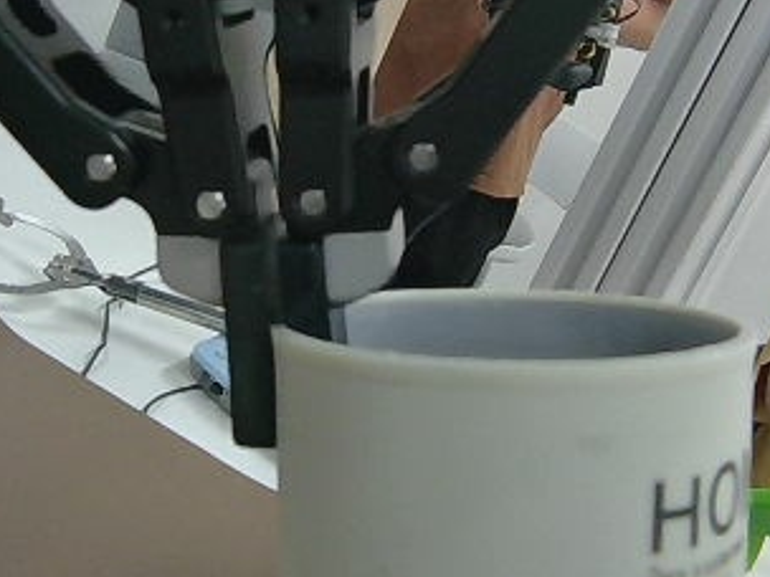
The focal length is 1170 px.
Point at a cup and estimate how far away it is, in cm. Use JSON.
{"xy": [512, 466], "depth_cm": 15.7}
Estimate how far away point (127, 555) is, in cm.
57.3
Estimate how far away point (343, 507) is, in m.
0.169
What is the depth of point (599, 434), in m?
0.157
